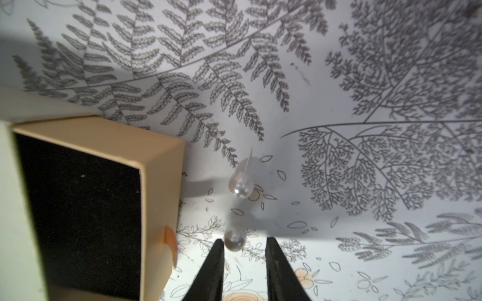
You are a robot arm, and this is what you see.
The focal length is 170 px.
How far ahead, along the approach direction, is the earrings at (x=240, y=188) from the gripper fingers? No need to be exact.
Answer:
I'd say 0.01 m.
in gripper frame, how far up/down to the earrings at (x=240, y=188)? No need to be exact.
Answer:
Go 0.03 m up.
